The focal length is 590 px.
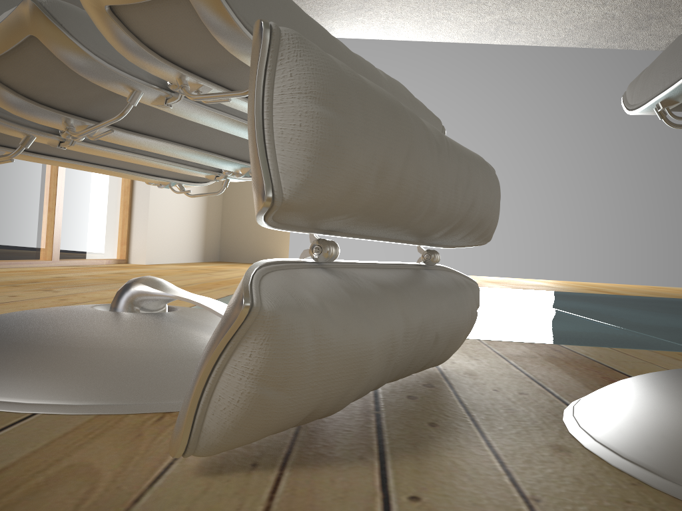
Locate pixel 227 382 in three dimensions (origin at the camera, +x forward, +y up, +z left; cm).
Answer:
(38, -9, 7)

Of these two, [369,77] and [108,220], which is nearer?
[369,77]

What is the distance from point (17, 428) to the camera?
1.55 feet

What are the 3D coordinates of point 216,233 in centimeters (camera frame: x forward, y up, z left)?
(612, 5, 129)

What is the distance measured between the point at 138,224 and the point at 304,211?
13.2 ft

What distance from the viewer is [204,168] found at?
2.87 feet

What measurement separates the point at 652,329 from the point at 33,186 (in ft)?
9.24

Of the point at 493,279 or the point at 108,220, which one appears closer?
the point at 108,220

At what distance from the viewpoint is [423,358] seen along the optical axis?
0.65m

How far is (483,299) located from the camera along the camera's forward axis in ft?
7.95

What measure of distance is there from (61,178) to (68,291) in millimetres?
1713

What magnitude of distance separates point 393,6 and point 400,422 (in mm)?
5413

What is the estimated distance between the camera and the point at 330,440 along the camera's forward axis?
48 cm

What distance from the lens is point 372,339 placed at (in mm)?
481

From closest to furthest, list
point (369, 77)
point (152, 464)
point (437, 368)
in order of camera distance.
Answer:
point (152, 464)
point (369, 77)
point (437, 368)

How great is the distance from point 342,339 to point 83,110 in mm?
374

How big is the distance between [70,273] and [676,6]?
5.24m

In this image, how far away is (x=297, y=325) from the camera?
0.39 metres

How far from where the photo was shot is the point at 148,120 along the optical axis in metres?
0.66

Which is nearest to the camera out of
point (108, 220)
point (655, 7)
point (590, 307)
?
point (590, 307)

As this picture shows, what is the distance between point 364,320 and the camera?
48 centimetres

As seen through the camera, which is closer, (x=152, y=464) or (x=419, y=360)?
(x=152, y=464)

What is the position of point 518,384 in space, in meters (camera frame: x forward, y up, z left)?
(0.75, -0.19, -0.23)
